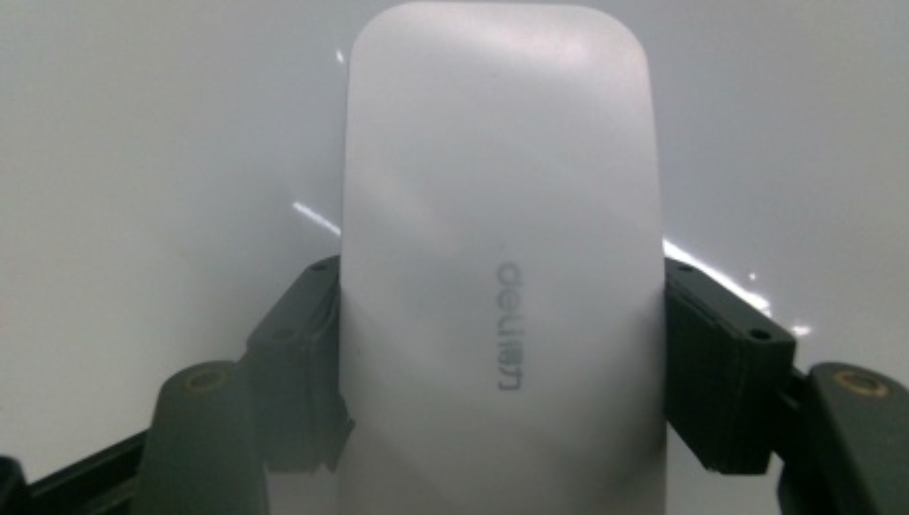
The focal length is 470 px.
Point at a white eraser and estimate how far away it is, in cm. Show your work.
Location: (502, 243)
Opposite edges: (341, 259), (661, 259)
Span in the image = 661 - 341 = 320 px
Actual span ~ 5.9 cm
Distance = focal length * actual span / span in the image = 470 * 5.9 / 320 = 8.7 cm
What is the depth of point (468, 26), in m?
0.09
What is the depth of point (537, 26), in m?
0.09
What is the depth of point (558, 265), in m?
0.08
